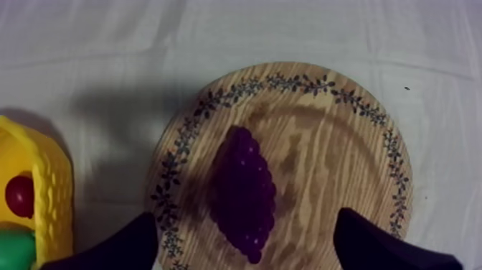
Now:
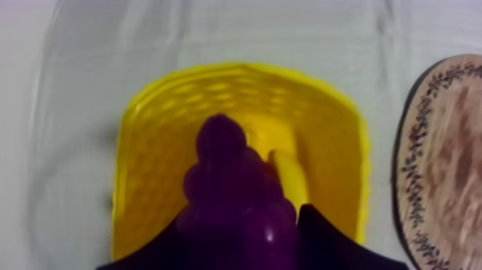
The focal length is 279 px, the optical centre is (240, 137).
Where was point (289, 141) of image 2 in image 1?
hidden
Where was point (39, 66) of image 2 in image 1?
out of view
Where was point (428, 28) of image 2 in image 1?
[224, 33]
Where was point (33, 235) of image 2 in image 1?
out of view
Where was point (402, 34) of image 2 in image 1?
[183, 44]
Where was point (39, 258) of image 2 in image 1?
out of view
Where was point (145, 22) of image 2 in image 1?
out of view
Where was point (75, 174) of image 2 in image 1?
out of view
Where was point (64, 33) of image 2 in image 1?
out of view
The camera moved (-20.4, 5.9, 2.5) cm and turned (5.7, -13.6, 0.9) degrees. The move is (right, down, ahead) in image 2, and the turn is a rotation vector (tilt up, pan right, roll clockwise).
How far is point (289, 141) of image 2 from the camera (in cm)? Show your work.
Match in image 1: hidden, so can't triangulate
Estimated depth: about 29.0 cm
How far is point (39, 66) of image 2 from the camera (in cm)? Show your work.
Match in image 1: out of view, so can't triangulate
Estimated depth: about 36.2 cm
